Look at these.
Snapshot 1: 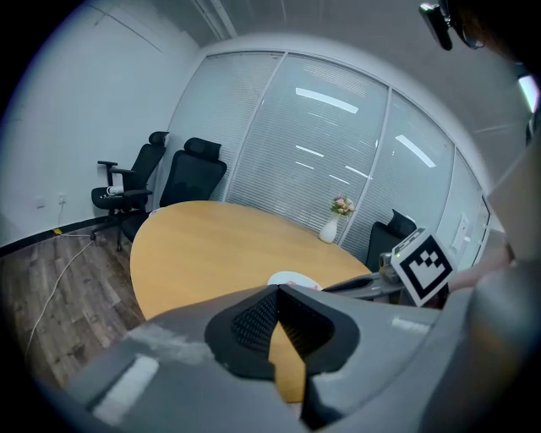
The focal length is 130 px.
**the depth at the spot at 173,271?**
0.183 metres

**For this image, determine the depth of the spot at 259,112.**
0.885 metres

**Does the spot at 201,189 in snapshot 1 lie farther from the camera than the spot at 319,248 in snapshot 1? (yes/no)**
Yes

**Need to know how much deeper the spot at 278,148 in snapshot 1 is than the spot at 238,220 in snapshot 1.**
0.361 metres

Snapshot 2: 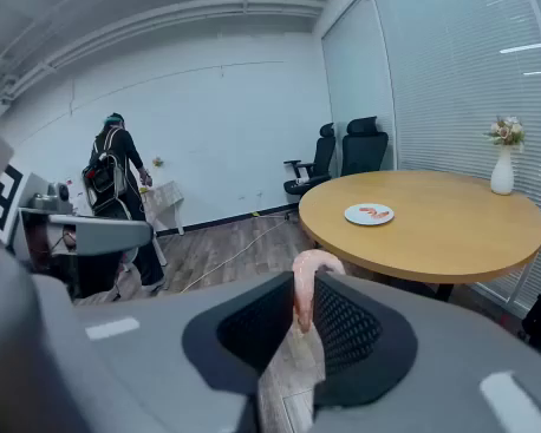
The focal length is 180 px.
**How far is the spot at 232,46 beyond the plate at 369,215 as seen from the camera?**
1.189 metres

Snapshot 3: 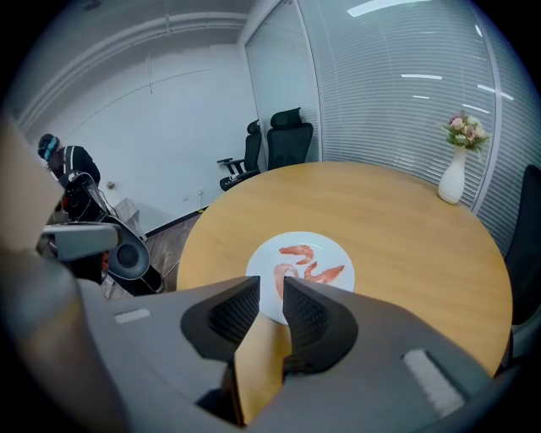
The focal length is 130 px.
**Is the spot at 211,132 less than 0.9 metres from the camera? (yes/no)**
No

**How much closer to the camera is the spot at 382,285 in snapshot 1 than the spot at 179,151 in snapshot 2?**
1.985 metres

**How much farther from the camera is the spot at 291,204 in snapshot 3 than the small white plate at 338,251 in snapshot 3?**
0.162 metres

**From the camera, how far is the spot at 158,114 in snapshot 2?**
1.919 metres

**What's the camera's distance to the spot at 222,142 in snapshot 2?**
2.119 metres

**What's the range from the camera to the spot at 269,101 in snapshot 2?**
1.957 metres

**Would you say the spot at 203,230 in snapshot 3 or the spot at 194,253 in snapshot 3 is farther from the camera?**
The spot at 203,230 in snapshot 3

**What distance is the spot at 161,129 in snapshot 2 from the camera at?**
1.991 metres

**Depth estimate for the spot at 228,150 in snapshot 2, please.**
2.157 metres

